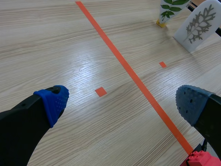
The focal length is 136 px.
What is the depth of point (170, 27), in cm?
50.4
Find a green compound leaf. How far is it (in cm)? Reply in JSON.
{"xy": [170, 6], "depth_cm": 41.3}
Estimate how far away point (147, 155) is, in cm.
26.0
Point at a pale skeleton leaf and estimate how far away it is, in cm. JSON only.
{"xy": [198, 24], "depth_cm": 40.8}
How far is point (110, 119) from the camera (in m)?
0.278
